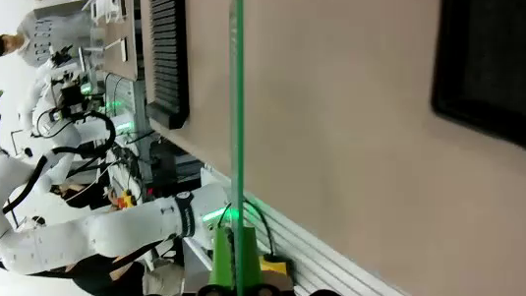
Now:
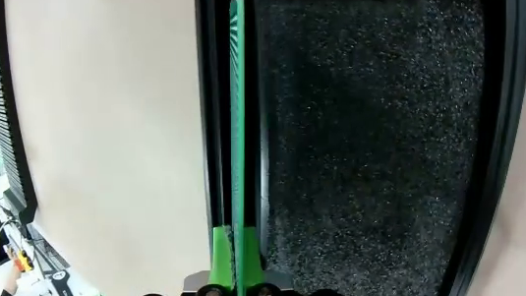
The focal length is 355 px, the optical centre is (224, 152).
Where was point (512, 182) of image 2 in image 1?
out of view
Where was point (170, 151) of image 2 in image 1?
[390, 13]
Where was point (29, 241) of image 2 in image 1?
[138, 180]
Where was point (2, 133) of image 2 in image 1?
[161, 44]
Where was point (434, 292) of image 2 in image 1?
out of view
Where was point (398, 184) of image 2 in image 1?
out of view
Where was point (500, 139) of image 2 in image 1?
out of view
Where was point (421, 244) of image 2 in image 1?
out of view
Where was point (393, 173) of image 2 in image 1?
out of view
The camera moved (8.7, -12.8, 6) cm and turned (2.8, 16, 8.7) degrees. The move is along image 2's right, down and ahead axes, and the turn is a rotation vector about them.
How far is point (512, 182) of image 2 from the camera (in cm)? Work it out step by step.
Same point in image 1: out of view, so can't triangulate
Depth by eye ≈ 10.5 cm
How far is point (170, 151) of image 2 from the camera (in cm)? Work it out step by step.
Same point in image 1: (390, 13)
Lens distortion: too large to triangulate
Depth by eye ≈ 25.7 cm
